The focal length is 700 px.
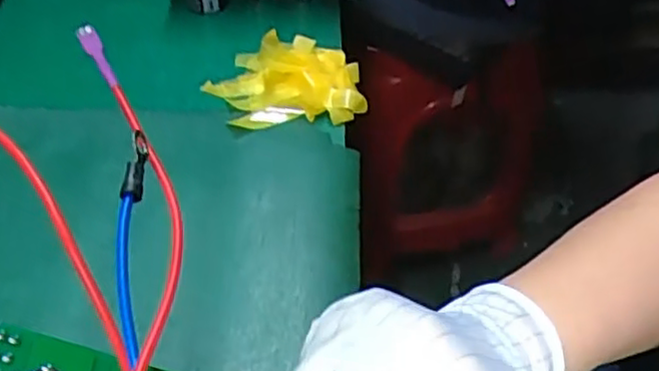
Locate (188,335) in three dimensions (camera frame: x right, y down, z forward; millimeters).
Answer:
(-70, 74, 348)

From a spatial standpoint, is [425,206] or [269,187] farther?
[425,206]

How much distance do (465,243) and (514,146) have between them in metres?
0.276

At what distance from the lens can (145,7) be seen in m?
0.509

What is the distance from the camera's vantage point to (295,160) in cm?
43.8

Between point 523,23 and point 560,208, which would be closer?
point 523,23

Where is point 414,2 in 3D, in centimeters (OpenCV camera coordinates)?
(10.3, -22.3, 85.8)

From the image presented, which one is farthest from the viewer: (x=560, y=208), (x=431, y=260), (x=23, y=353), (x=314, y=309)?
(x=560, y=208)

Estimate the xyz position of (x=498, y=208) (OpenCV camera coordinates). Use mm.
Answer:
(288, 38, 1200)

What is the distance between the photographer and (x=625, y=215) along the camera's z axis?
395 millimetres

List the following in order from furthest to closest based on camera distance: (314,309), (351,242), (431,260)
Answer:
(431,260) → (351,242) → (314,309)

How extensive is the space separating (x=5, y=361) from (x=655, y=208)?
0.335 m

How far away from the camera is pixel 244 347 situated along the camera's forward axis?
13.68 inches

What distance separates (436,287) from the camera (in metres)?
1.174

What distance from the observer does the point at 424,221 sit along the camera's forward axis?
1153 mm

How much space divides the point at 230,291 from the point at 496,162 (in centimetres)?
110.6

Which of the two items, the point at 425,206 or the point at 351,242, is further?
the point at 425,206

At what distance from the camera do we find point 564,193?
1.364 m

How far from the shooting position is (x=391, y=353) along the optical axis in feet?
0.810

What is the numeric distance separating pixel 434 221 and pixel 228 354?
846 mm

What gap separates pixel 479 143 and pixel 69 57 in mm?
947

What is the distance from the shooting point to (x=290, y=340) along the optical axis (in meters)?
0.350
